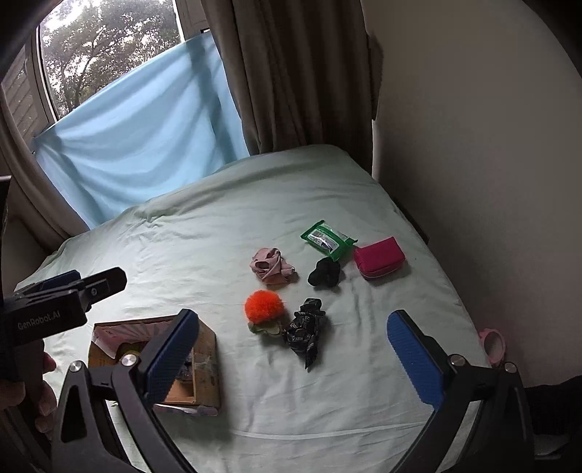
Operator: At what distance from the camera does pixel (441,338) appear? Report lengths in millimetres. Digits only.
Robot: 336
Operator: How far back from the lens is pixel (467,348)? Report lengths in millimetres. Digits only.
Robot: 304
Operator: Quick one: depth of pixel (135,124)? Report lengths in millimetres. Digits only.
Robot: 743
